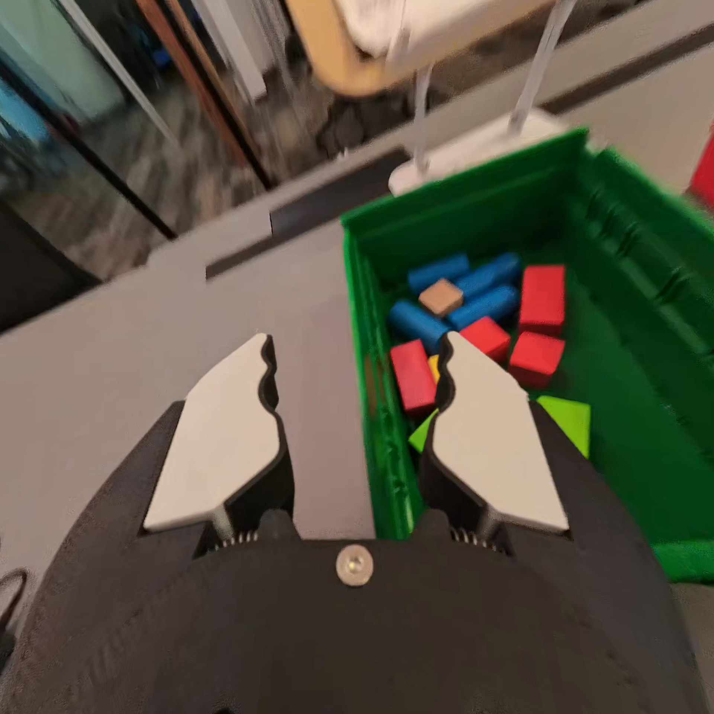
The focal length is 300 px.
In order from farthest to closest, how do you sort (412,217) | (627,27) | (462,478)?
(627,27)
(412,217)
(462,478)

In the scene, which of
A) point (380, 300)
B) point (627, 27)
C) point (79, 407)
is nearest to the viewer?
point (380, 300)

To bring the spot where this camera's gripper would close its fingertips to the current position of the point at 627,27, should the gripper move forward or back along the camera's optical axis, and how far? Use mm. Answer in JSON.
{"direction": "forward", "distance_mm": 324}

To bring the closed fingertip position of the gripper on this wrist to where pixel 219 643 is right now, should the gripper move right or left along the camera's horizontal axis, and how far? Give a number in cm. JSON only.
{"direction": "left", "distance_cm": 1.9}

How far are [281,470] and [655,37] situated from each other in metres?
0.753

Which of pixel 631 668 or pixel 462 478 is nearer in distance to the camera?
pixel 631 668

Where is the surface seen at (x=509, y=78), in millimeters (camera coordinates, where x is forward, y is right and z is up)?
(504, 256, 469)

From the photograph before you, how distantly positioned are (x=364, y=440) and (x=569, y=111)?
1.767ft

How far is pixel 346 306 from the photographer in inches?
14.33

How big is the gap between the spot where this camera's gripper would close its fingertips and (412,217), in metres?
0.196

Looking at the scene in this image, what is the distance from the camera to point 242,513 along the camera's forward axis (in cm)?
6.5

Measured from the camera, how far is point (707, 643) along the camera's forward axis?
158 mm

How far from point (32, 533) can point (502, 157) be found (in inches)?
24.98

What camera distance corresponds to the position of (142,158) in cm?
346.8

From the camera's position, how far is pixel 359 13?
0.261 m

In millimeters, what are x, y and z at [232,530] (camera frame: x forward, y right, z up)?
(64, -26, -37)

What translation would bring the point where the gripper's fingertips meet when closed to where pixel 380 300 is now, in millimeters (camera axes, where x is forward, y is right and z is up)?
(178, 25, 50)

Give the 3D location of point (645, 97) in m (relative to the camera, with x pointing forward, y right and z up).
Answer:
(0.377, 0.364, 0.327)

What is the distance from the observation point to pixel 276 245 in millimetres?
479

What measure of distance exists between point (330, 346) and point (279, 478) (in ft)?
0.893

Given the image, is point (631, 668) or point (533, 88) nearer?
point (631, 668)

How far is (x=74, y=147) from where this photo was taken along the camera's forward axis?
1.230 metres

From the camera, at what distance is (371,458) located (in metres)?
0.162

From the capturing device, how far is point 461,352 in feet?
0.357

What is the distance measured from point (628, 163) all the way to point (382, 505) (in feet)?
0.912

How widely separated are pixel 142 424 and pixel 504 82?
76.1 centimetres

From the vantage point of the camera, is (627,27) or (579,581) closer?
(579,581)
